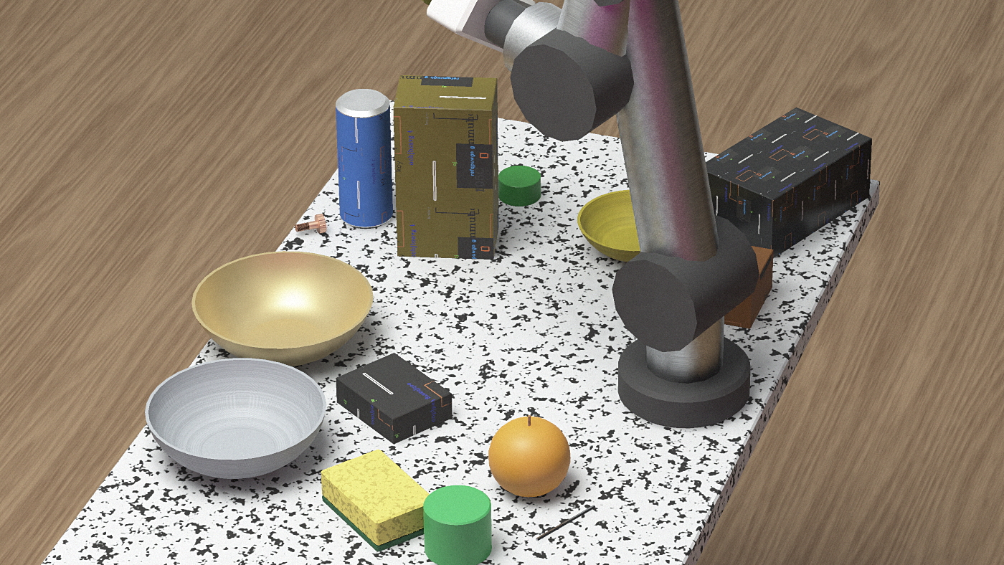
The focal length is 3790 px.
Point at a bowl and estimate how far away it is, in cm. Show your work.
Position in the image: (236, 416)
Edge pixels: (145, 418), (323, 418)
Apparent size = 323 - 145 = 178 px
Actual size ~ 16.0 cm
Depth = focal length * actual size / apparent size = 3790 * 16.0 / 178 = 340.7 cm
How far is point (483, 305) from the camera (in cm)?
363.6
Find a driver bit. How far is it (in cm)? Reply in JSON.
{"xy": [565, 523], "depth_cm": 333.1}
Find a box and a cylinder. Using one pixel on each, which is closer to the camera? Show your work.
Box: at (790, 178), depth ~ 369.6 cm
Cylinder: at (457, 525), depth ~ 325.4 cm
Depths: 325.4 < 369.6
Closer: cylinder
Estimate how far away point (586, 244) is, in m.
3.729
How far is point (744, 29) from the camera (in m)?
5.510
